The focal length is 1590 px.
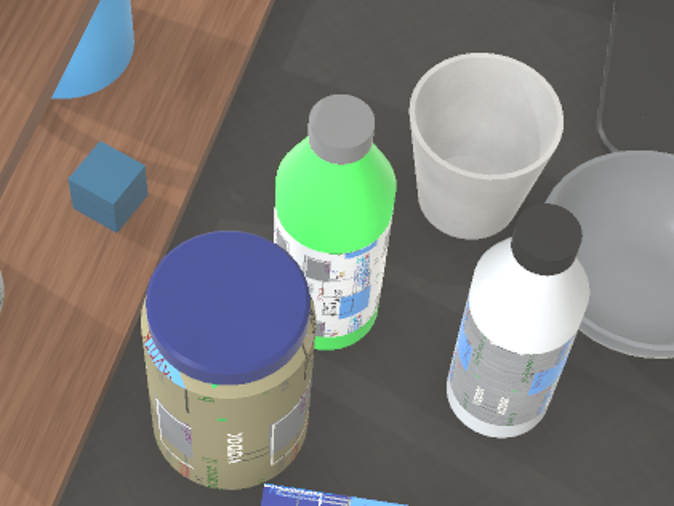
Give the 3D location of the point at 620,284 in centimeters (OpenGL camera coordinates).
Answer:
(15.6, -1.7, -87.9)

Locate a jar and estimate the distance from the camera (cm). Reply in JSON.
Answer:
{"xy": [229, 357], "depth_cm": 70.0}

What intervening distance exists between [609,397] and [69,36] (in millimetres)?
380

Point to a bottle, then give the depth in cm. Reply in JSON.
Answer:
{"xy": [338, 216], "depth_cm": 74.6}

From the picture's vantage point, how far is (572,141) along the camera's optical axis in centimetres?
93.1

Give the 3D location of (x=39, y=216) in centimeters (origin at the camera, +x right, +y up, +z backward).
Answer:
(-16.4, 2.0, -87.4)

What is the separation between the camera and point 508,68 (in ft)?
2.827

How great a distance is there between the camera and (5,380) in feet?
2.699

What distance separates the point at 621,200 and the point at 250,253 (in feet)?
0.850

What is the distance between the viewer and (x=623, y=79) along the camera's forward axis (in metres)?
0.944

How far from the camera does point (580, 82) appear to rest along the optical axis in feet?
3.129

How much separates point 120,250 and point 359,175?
0.185 meters

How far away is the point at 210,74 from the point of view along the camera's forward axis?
92.9 centimetres

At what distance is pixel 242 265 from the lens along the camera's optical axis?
724mm

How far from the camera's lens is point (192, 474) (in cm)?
79.8

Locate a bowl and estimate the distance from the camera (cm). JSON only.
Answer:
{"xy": [663, 253], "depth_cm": 89.0}
